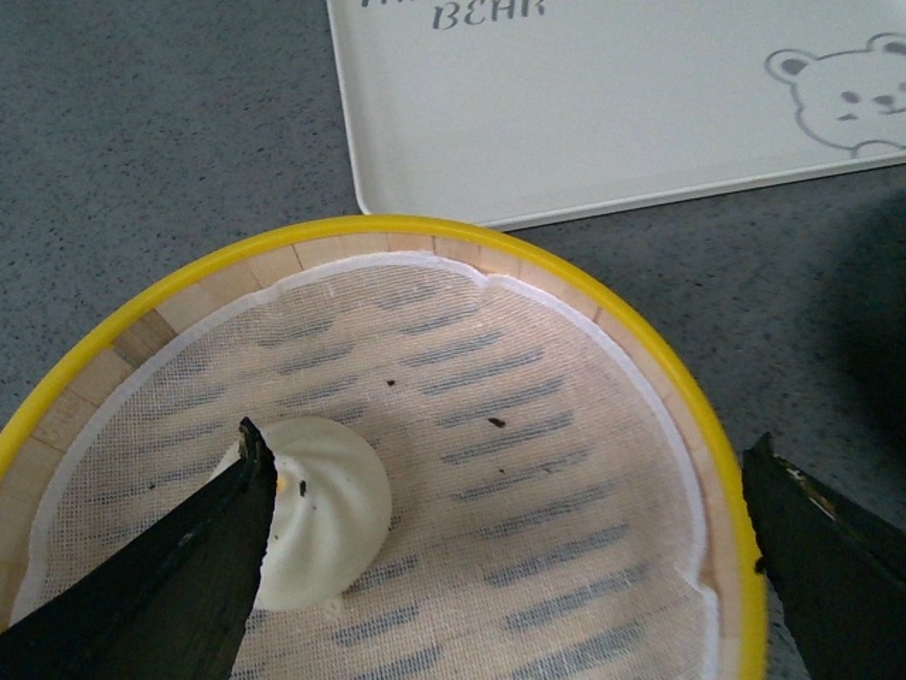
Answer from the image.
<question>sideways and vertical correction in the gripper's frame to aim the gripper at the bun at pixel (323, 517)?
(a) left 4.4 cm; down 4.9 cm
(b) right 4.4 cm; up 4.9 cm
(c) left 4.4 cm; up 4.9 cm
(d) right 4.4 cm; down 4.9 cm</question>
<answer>(a)</answer>
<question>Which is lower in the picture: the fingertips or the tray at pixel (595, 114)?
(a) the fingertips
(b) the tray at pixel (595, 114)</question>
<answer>(a)</answer>
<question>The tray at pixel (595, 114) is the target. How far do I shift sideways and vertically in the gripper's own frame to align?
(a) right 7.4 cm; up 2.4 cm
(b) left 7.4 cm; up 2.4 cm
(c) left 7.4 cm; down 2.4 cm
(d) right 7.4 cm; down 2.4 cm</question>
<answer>(a)</answer>
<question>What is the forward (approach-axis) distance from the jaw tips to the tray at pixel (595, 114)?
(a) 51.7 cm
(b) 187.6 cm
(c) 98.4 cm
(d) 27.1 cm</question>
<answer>(d)</answer>
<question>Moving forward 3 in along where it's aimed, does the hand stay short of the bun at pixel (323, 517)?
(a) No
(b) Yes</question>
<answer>(a)</answer>
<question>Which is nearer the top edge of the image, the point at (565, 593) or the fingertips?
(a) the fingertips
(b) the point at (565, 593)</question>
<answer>(a)</answer>
